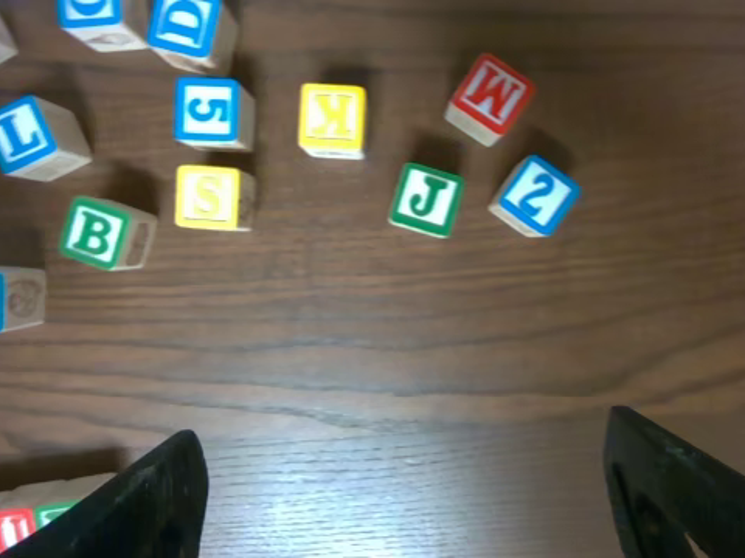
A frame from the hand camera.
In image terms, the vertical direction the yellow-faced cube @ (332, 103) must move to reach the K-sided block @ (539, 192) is down.
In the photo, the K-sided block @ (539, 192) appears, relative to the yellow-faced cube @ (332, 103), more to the right.
